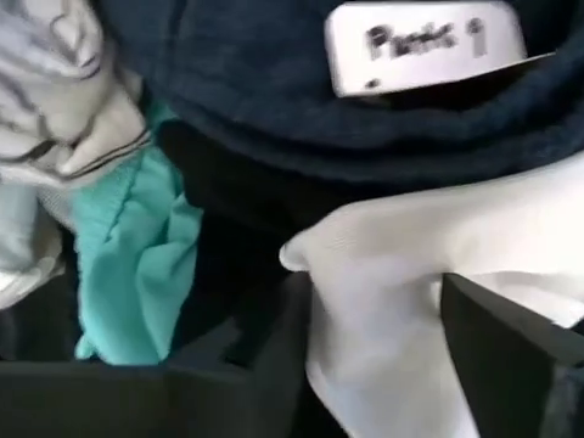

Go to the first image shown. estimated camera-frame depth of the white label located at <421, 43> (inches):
3
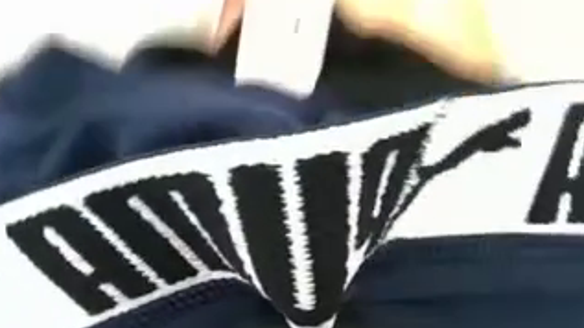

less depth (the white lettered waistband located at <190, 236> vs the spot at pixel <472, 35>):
white lettered waistband located at <190, 236>
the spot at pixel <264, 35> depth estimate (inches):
10
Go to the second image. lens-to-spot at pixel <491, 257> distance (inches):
4
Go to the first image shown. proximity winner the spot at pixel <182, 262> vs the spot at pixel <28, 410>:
spot at pixel <28, 410>
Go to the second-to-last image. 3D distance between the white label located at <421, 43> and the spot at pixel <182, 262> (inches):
3
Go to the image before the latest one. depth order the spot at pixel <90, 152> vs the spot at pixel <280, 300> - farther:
spot at pixel <90, 152>
